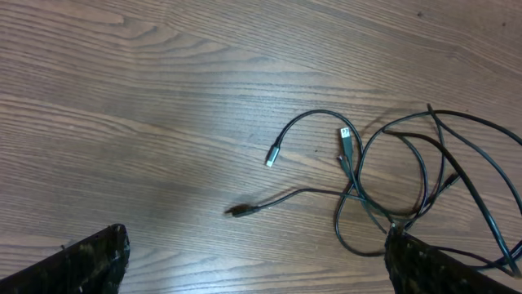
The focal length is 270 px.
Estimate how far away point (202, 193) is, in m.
0.359
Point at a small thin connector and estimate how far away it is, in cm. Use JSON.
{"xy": [243, 209], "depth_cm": 37.2}
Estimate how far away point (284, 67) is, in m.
0.369
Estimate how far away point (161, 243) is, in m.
0.353
